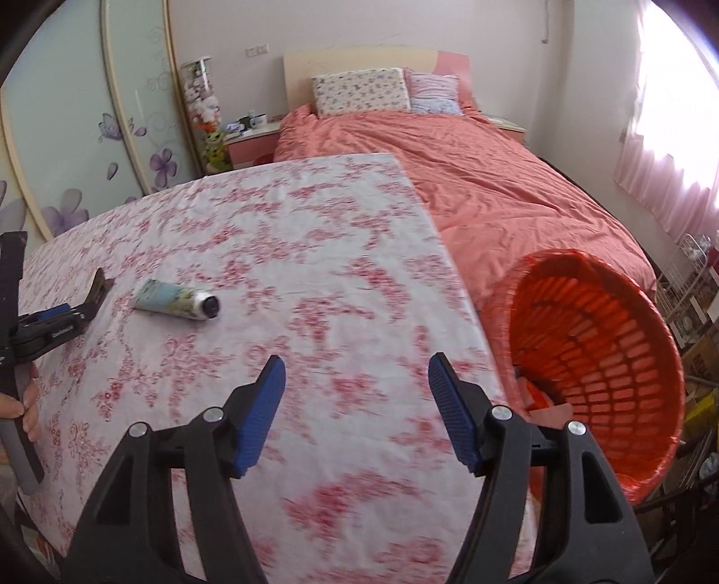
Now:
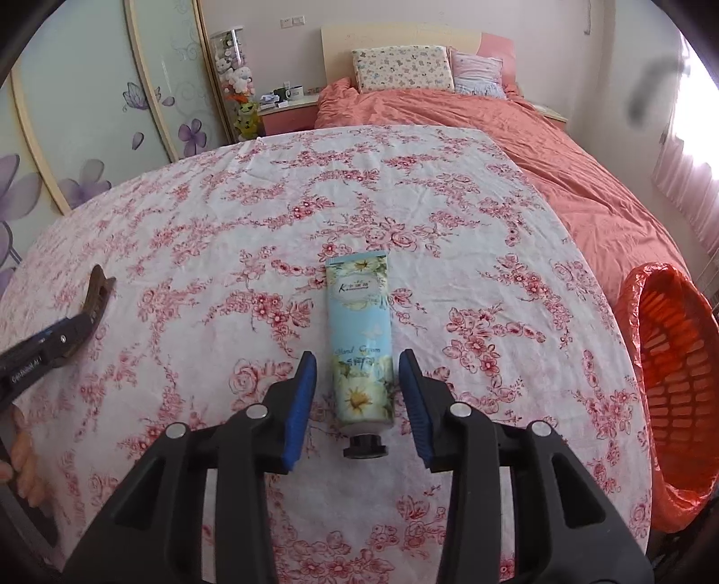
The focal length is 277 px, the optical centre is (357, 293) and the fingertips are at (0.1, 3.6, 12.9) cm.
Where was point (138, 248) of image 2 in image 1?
[112, 269]
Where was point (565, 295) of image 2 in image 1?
[409, 283]
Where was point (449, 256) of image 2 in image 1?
[311, 262]
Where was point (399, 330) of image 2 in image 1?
[261, 313]
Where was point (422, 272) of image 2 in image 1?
[286, 274]
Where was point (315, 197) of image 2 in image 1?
[231, 227]
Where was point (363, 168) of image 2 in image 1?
[272, 200]
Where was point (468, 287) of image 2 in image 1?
[317, 283]
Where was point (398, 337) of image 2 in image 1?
[259, 317]
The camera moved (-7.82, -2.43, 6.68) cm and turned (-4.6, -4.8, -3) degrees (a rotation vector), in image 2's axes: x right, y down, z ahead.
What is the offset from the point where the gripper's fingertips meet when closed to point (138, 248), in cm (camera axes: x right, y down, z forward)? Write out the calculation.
Same point in image 1: (112, 269)
Lens distortion: too large to triangulate
Depth ≈ 21.2 cm
Right of the camera ≈ -22.1 cm
Down from the camera ≈ -4.5 cm
From the fingertips = (right, down, depth) - fingertips = (-22.1, -4.5, 21.2) - (0.1, 3.6, 12.9) = (-22.2, -8.1, 8.3) cm
Is that point where the fingertips would close? no
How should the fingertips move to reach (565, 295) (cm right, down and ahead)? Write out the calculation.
Same point in image 1: (409, 283)
Lens distortion: too large to triangulate
Depth ≈ 14.6 cm
Right of the camera ≈ 13.9 cm
Down from the camera ≈ 0.1 cm
From the fingertips = (right, down, depth) - fingertips = (13.9, 0.1, 14.6) - (0.1, 3.6, 12.9) = (13.8, -3.5, 1.7) cm
Is that point where the fingertips would close? no
